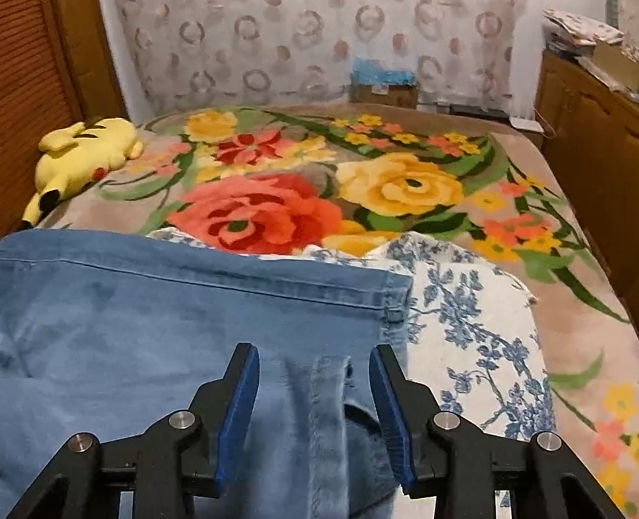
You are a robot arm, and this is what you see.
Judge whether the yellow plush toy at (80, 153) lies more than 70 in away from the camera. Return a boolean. false
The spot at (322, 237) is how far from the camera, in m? about 0.684 m
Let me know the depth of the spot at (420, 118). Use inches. about 44.0 in
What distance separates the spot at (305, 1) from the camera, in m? about 1.394 m
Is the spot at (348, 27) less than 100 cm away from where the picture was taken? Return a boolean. false
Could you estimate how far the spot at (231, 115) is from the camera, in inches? about 46.0 in
